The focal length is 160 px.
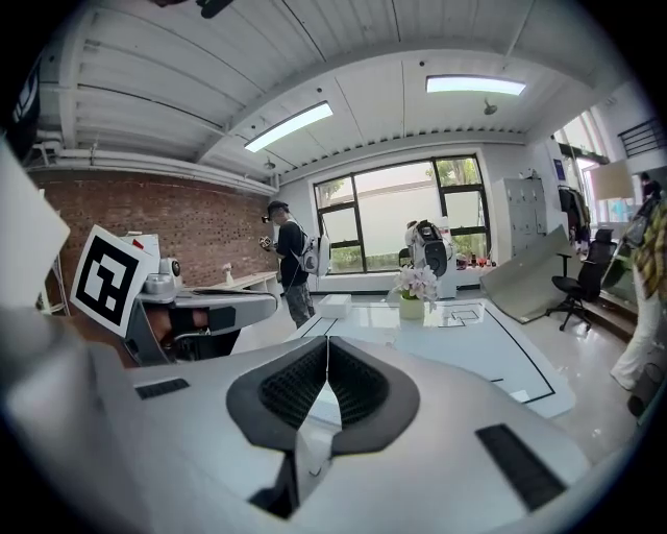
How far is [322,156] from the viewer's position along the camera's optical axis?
2.860 metres

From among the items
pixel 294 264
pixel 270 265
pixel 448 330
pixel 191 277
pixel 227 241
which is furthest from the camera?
pixel 270 265

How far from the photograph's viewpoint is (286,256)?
1412 millimetres

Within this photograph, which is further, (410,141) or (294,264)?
(410,141)

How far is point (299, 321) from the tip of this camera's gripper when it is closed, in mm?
1503

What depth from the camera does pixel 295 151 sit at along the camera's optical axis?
2517mm

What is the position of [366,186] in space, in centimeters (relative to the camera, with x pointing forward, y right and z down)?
(309.8, 77.1, -156.8)

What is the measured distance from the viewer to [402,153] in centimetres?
244.7

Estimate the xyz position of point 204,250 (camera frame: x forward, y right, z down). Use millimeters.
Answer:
(2173, -2037, -156)

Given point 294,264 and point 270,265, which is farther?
point 270,265

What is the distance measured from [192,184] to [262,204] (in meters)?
1.626

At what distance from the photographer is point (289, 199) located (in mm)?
3491

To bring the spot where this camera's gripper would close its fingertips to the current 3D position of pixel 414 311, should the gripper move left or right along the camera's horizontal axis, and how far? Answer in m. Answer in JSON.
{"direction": "right", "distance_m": 0.331}

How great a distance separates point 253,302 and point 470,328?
24.72 inches

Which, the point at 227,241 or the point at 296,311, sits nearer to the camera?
the point at 296,311

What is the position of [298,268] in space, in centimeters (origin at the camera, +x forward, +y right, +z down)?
(143.5, -28.8, 7.5)

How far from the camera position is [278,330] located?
2135 mm

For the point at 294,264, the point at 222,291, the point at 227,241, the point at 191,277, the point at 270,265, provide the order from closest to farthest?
the point at 222,291 < the point at 294,264 < the point at 191,277 < the point at 227,241 < the point at 270,265

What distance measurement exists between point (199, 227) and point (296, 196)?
210.7cm

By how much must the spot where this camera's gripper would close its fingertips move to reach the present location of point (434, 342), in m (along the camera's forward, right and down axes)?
(0.286, 0.322, 0.195)

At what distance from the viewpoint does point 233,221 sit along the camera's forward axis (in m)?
2.719

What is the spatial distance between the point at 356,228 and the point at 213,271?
2.850 metres

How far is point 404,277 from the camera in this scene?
1.794 ft

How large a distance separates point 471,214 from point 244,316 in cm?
376.1

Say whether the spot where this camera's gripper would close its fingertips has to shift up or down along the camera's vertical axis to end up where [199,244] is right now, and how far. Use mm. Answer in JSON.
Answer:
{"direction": "up", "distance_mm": 306}

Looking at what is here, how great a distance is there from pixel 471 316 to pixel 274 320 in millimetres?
2601

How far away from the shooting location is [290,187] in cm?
343.5
